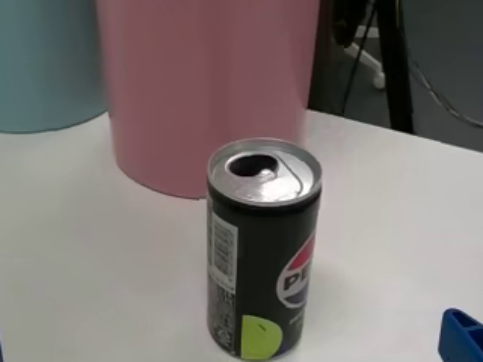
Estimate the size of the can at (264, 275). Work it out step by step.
Real size ≈ 11.2 cm
Edge pixels: (264, 139), (264, 359)
Size in the image = 359 - 139 = 220 px
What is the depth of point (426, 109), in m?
2.31
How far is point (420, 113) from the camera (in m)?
2.27
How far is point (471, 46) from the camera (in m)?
2.87
